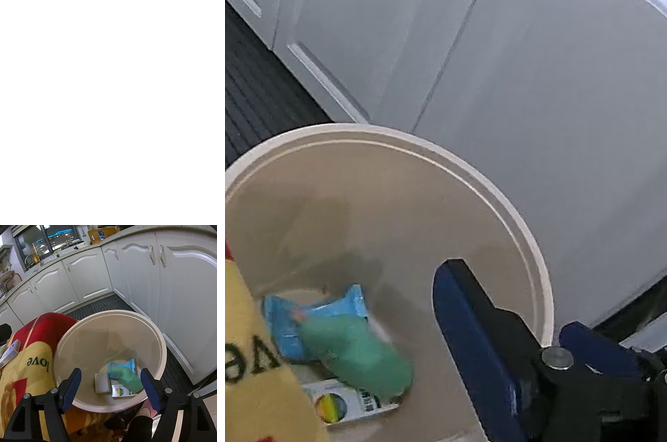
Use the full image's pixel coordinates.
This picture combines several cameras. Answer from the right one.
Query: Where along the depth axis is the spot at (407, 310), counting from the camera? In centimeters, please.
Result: 52 cm
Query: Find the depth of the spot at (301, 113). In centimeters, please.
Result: 95 cm
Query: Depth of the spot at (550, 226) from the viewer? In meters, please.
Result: 0.67 m
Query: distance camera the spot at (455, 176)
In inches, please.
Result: 16 in
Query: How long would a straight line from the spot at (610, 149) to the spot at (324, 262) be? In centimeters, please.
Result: 38 cm
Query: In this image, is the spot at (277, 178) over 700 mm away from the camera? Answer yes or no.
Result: no
